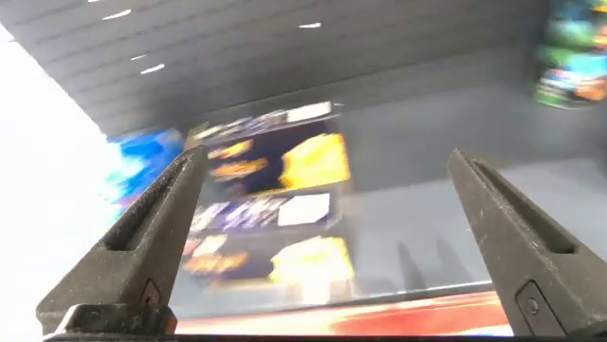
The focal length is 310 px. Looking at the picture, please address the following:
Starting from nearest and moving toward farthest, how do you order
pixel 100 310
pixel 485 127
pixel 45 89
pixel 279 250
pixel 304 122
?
1. pixel 100 310
2. pixel 279 250
3. pixel 304 122
4. pixel 485 127
5. pixel 45 89

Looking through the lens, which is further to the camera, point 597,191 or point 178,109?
point 178,109

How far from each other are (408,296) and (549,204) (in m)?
0.17

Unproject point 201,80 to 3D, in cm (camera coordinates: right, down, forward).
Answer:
(-15.0, -13.9, 45.6)

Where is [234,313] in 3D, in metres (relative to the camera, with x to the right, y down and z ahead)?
(-0.069, 0.140, 0.314)

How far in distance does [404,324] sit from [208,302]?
20.0 centimetres

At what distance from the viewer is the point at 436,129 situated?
40.6 centimetres

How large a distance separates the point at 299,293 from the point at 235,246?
93 mm

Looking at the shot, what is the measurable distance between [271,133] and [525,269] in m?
0.27

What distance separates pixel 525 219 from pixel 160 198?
0.11 metres

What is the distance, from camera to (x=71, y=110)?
1.694 ft

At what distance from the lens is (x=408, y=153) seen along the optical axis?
39.3cm

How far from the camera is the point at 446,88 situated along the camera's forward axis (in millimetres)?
443

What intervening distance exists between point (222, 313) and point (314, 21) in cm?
36.1

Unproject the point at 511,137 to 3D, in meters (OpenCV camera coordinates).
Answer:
(0.252, -0.045, 0.371)

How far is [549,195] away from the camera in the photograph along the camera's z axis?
0.32 m

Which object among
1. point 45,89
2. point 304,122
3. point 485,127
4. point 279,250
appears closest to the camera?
point 279,250

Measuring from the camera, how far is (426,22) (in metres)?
0.41

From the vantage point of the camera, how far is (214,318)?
315 mm

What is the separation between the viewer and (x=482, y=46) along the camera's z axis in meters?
0.44

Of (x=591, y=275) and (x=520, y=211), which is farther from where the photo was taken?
(x=520, y=211)

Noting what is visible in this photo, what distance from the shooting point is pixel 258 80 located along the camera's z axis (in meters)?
0.45

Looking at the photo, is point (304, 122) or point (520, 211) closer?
point (520, 211)
